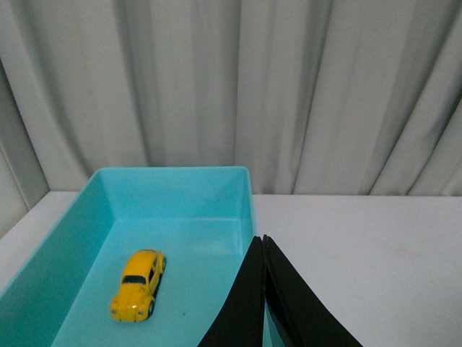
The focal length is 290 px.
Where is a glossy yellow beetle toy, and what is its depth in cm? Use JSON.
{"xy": [132, 305], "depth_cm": 33.4}
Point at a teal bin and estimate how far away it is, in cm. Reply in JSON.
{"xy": [191, 213], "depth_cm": 50.0}
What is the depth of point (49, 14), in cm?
41.5
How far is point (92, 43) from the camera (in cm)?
42.2
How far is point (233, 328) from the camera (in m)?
0.061
